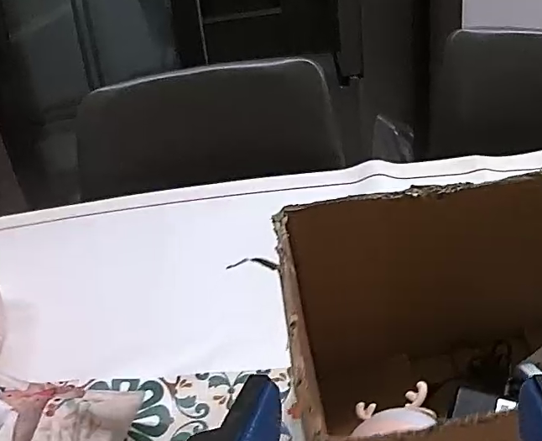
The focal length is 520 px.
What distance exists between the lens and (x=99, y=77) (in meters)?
1.52

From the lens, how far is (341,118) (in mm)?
1759

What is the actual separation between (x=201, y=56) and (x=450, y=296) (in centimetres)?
129.2

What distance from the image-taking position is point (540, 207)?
0.916 feet

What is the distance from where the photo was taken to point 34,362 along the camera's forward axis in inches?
16.90

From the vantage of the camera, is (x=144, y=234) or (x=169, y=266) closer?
(x=169, y=266)

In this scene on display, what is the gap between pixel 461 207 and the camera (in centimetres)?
27.7

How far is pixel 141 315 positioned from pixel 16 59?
138.6 centimetres

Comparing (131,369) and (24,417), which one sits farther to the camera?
(131,369)

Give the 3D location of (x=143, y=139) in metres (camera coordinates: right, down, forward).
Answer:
(-0.176, -0.110, 0.684)

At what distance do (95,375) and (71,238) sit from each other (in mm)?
230

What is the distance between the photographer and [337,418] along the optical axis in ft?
1.05

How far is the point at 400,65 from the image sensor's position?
155.7 cm

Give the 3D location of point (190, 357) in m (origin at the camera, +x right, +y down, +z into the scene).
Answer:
(-0.068, 0.108, 0.404)

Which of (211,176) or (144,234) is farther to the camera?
(211,176)

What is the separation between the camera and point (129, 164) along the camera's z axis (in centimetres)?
69.0

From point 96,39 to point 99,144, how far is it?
921 millimetres
